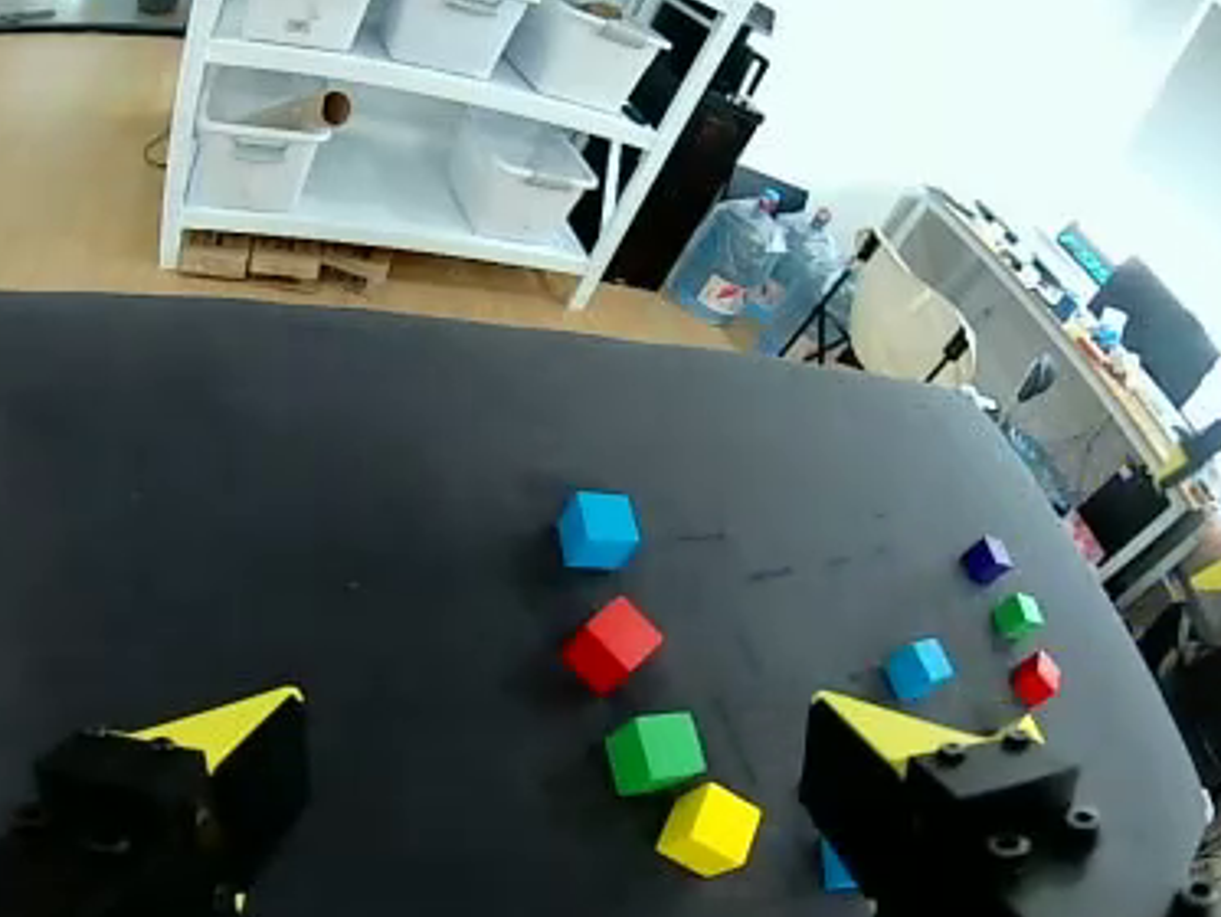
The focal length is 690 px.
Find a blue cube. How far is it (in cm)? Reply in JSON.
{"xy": [600, 532], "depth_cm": 34.7}
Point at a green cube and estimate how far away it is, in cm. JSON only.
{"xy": [649, 748], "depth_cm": 27.2}
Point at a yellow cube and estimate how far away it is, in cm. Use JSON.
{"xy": [708, 830], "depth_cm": 25.3}
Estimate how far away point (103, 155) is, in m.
1.540
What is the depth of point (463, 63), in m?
1.287
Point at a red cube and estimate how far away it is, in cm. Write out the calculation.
Position in the image: (613, 640)
Opposite edges: (581, 674), (644, 617)
Size in the image = √((644 − 581)² + (674 − 617)²) = 85 px
Physical size ≈ 4.0 cm
Distance = focal length × physical size / size in the image = 690 × 4.0 / 85 = 32.5 cm
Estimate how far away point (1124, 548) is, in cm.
184.2
